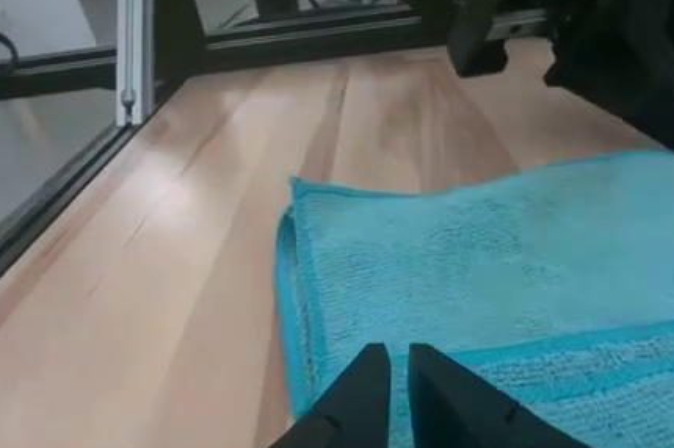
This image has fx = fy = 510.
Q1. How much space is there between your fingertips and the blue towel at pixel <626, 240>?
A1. 119 mm.

